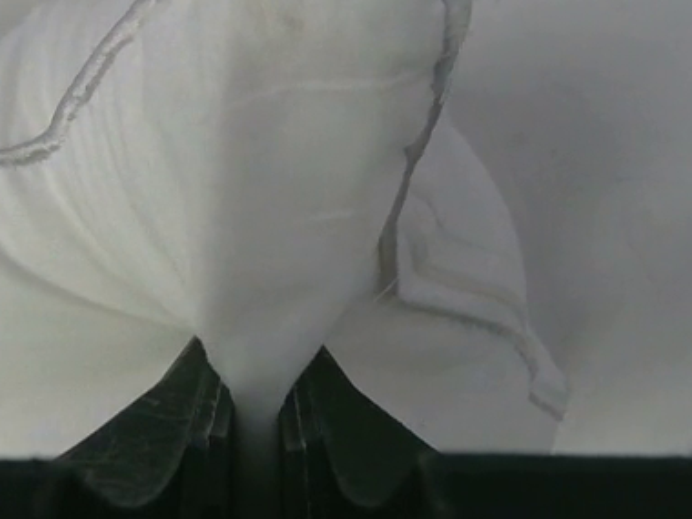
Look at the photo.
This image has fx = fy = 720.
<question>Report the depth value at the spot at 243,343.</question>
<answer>About 122 millimetres.</answer>
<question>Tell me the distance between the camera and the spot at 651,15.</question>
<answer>About 349 millimetres.</answer>
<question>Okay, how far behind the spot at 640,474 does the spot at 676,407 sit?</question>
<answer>About 339 millimetres.</answer>
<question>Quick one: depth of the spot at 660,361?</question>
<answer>About 372 millimetres.</answer>
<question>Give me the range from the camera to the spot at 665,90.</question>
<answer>About 353 millimetres.</answer>
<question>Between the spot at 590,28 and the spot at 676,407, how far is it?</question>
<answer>About 191 millimetres.</answer>
